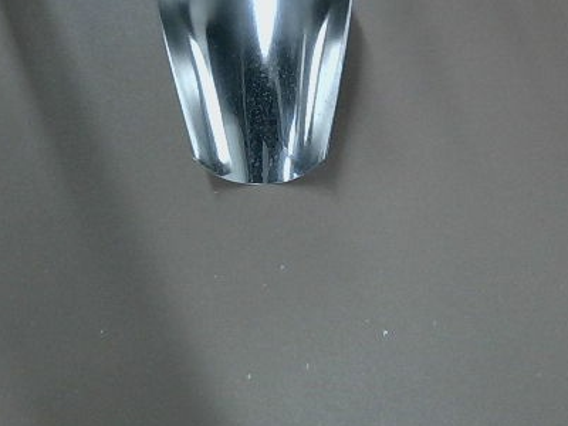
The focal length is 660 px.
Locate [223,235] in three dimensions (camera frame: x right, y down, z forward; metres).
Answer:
(-0.032, 0.012, 0.355)

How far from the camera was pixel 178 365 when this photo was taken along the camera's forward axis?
1.166ft

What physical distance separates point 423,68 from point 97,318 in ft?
0.725

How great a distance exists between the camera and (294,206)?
355 millimetres

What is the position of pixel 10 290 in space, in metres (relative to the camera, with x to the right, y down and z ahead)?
(-0.144, 0.041, 0.355)

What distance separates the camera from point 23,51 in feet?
1.160

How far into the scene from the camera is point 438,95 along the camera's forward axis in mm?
353

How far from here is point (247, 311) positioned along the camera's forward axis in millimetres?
355

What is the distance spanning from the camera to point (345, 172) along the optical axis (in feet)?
1.163

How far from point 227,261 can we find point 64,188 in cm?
9.5

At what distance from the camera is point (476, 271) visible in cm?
35.5

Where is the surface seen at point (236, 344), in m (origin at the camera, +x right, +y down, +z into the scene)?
(-0.025, 0.070, 0.355)

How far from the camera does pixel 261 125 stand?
0.332 meters

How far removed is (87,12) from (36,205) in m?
0.107

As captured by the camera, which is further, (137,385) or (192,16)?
(137,385)

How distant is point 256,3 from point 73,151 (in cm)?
12.6

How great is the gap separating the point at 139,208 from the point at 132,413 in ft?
0.357

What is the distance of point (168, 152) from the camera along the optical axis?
0.354 metres

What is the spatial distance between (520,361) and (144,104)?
24.6 cm

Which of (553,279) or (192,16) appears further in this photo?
(553,279)
